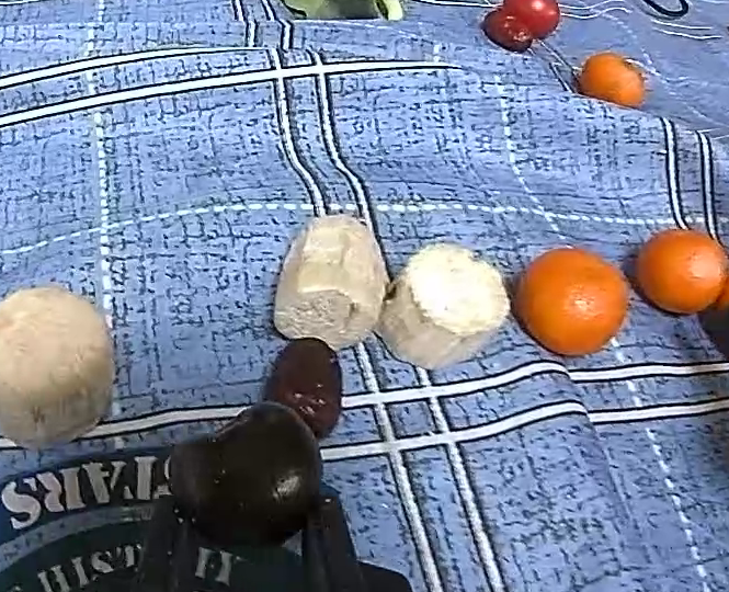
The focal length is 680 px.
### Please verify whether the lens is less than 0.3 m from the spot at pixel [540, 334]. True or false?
True.

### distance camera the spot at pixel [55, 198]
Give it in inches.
Approx. 8.2 in.

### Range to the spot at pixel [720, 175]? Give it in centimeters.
Approx. 25.3 cm.

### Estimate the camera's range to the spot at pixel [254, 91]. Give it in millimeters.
Approx. 244 mm.

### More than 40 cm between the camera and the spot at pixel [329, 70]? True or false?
False.

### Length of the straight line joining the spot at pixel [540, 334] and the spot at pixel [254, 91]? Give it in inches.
Approx. 5.4 in.

